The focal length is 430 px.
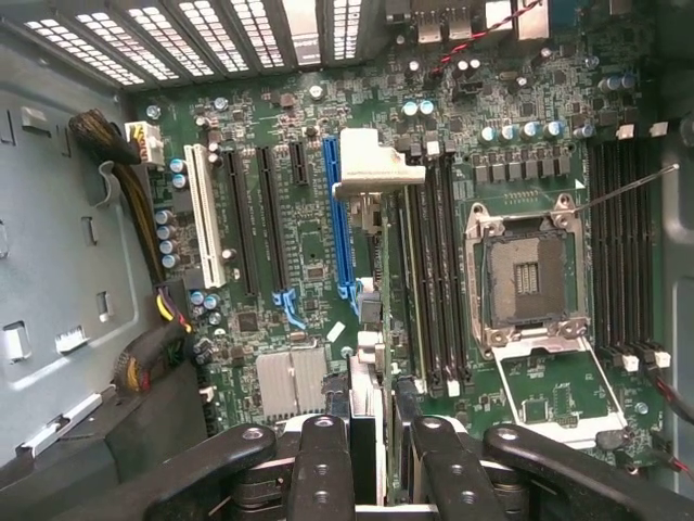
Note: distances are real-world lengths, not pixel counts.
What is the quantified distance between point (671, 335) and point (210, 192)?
310 mm

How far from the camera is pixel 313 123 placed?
10.33 inches

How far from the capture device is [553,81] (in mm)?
261

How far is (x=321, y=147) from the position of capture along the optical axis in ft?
0.87

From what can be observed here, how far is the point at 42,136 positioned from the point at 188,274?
11.0 centimetres

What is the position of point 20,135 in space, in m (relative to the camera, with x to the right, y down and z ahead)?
(-0.131, -0.053, 0.170)

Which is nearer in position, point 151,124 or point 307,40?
point 307,40

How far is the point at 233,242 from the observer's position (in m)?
0.27

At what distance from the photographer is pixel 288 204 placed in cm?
26.8

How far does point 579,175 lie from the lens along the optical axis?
10.57 inches

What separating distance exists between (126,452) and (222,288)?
0.12 metres

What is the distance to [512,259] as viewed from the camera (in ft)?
0.89

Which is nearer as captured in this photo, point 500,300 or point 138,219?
point 138,219

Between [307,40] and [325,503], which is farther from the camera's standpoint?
[307,40]

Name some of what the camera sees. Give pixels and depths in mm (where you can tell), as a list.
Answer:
- open CPU socket [526,277]: 274 mm
- gpu [369,327]

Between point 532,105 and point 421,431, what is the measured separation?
0.764 feet

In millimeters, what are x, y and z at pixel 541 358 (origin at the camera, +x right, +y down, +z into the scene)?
(130, 62, 283)

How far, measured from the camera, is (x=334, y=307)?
0.907ft
